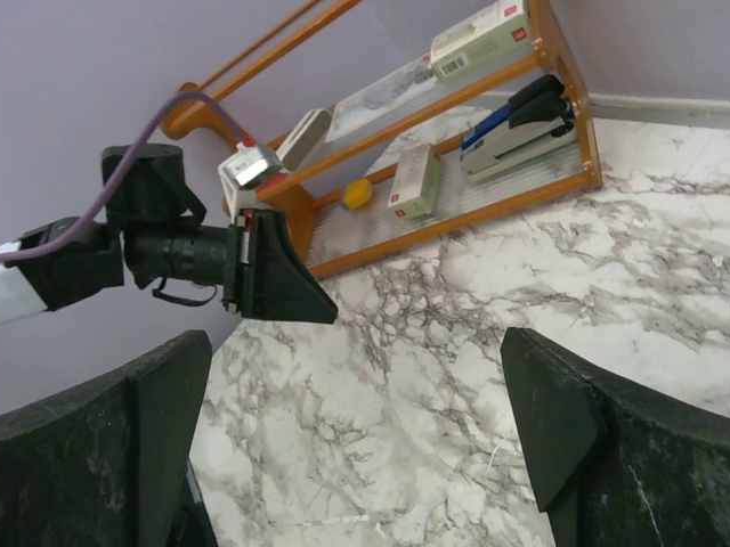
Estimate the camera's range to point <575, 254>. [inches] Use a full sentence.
From where the picture was taken, point <575, 254> is about 20.2in away.
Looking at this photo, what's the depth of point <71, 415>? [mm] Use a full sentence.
Point <71, 415> has a depth from the camera of 84mm.
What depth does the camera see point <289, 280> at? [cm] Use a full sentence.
Seen from the camera, point <289, 280> lies at a depth of 46.8cm.
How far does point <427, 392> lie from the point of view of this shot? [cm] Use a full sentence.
The estimated depth of point <427, 392> from the camera is 53.3cm.
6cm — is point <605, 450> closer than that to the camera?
No
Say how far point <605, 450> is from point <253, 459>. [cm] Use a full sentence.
distance from point <605, 450> to point <253, 459> is roughly 62.8cm
